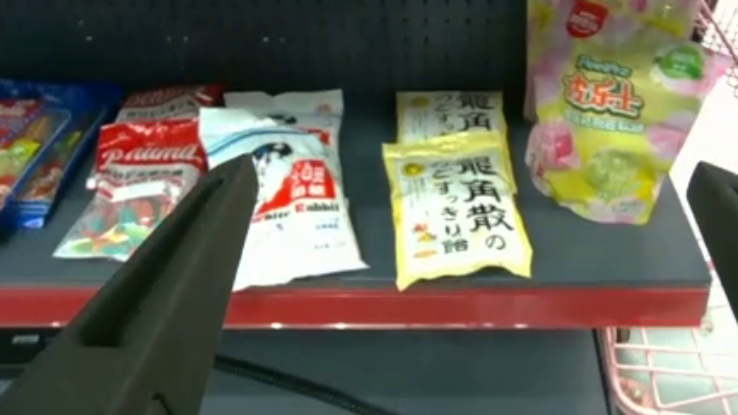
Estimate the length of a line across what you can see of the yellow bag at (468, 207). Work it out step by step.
True span ≈ 11.9 cm
Edge pixels: (393, 216), (513, 203)
Span in the image = √((513 − 393)² + (216 − 203)²) = 121 px
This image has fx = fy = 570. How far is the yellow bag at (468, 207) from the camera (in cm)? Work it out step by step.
Distance = focal length × true span ÷ span in the image = 570 × 11.9 ÷ 121 = 56.1 cm
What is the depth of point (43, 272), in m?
0.533
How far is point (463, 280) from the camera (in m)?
0.511
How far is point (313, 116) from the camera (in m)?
0.659
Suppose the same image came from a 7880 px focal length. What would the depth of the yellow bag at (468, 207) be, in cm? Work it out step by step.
Distance = focal length × true span ÷ span in the image = 7880 × 11.9 ÷ 121 = 775.0 cm
